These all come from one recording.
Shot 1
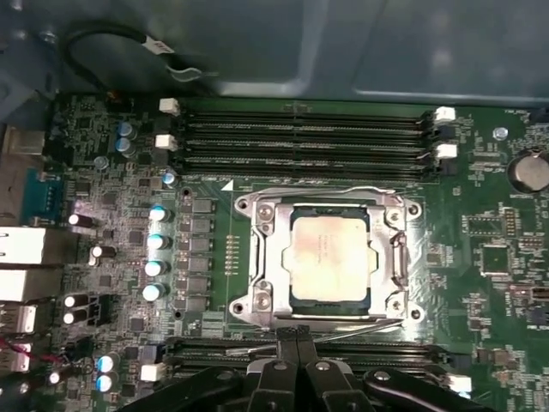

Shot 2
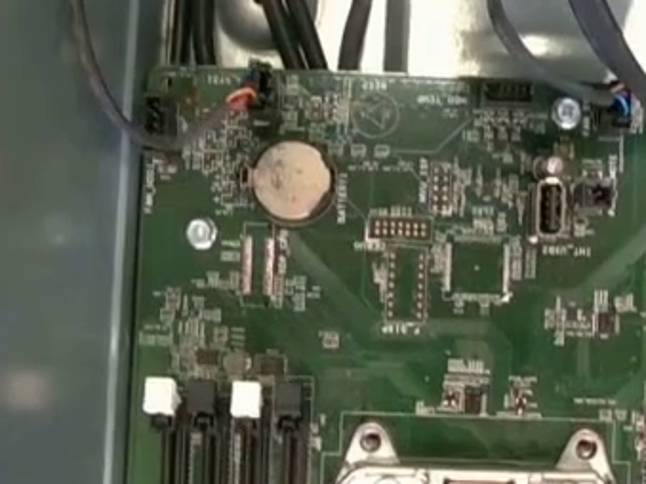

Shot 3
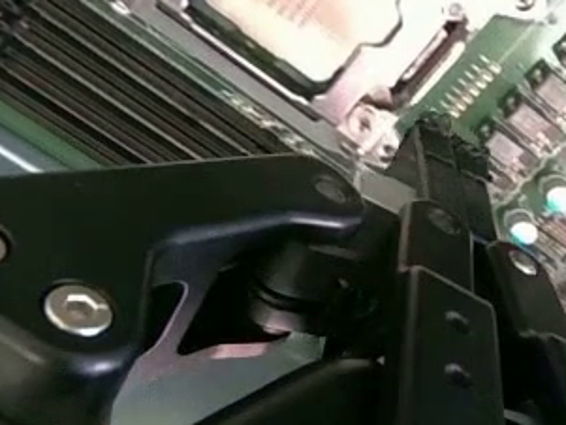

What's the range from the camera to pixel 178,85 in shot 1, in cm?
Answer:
18.9cm
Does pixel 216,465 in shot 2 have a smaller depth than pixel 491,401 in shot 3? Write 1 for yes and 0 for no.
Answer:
0
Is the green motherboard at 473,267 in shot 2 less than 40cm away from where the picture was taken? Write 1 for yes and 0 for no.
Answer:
1
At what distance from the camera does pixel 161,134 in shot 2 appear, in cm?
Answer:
19.5cm
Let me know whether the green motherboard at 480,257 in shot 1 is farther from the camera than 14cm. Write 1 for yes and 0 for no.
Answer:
1
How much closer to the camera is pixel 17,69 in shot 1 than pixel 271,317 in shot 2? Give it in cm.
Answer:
6.3cm
